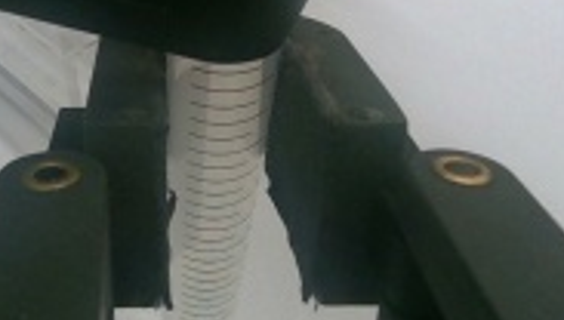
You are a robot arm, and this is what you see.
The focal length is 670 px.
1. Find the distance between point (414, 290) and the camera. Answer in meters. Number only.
0.081
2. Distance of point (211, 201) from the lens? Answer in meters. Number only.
0.106
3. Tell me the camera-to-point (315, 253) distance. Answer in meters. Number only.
0.087
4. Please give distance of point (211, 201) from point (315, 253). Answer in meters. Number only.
0.025
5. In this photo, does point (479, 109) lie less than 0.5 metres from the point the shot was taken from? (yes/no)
yes
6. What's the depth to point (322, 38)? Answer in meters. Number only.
0.097
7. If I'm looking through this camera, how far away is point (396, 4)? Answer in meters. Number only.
0.266
